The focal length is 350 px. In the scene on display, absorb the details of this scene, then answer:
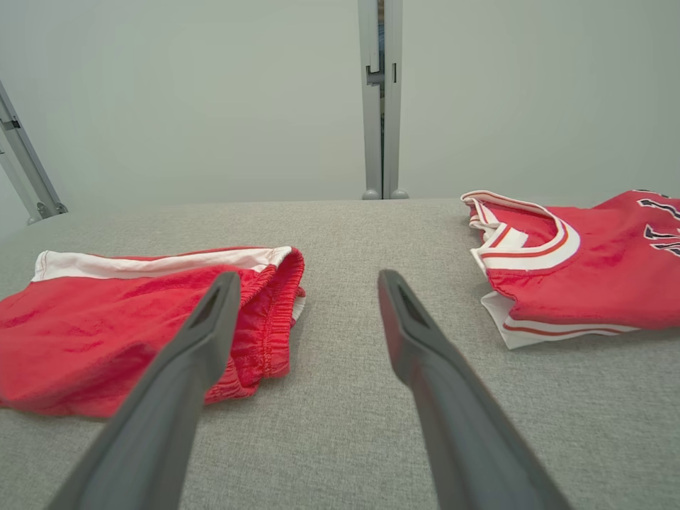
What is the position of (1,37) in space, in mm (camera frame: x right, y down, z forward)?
(-847, -550, 741)

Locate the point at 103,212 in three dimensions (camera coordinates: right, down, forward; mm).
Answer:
(-391, -70, 532)

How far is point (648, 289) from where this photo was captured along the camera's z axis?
0.242m

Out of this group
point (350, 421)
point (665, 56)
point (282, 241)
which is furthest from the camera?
point (665, 56)

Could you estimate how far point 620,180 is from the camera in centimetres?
75.8

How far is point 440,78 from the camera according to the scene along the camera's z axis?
0.701 m

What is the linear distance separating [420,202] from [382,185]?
0.375 m

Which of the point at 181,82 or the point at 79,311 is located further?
the point at 181,82

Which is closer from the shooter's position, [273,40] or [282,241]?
[282,241]

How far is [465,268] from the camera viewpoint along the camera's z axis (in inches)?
12.75

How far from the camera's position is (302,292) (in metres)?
0.281

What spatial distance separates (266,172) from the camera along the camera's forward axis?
2.819 feet

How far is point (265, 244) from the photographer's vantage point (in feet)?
1.262

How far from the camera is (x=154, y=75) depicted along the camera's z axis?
759 millimetres

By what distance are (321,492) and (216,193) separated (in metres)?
0.847

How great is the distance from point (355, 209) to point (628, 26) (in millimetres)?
587

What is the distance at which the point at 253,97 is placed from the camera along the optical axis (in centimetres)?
76.4

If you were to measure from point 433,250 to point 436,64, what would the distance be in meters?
0.499

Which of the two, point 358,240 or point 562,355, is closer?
point 562,355

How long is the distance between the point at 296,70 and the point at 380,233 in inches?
20.20

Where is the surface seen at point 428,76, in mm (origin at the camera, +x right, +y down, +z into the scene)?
(171, -348, 701)

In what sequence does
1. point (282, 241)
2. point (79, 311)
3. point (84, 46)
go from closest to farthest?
point (79, 311), point (282, 241), point (84, 46)

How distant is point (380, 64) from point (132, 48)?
1.834ft
